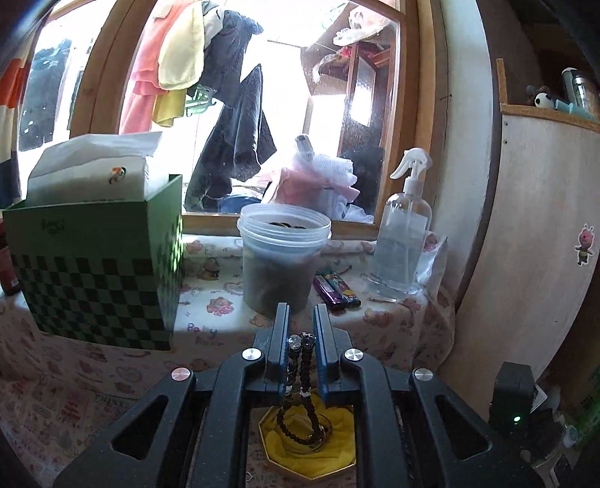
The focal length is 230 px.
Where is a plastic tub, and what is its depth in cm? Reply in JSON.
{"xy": [280, 256], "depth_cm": 21.6}
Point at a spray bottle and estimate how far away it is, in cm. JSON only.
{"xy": [407, 214], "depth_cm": 28.7}
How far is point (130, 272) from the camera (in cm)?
12.9
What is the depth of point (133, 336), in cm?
15.1
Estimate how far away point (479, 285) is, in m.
0.279
